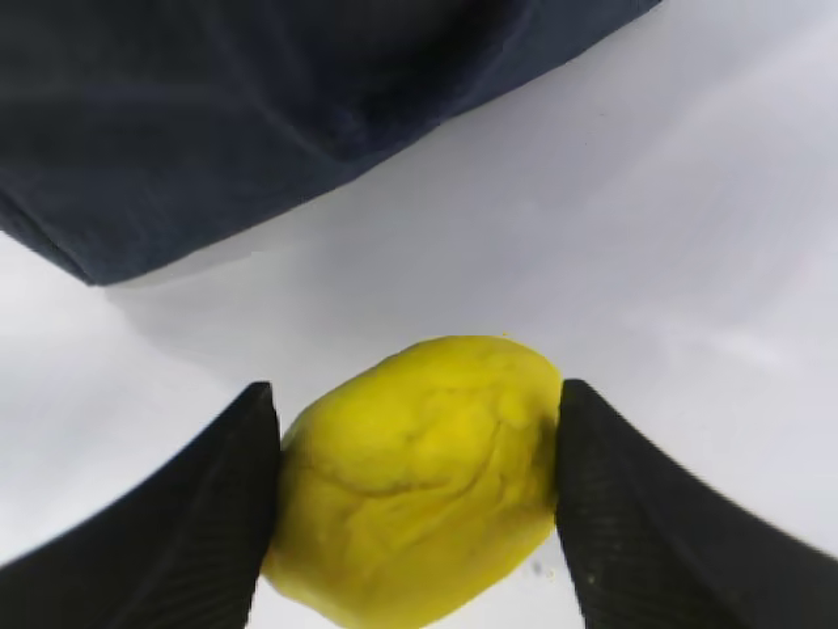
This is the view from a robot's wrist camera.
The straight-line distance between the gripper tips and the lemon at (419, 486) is 15 mm.
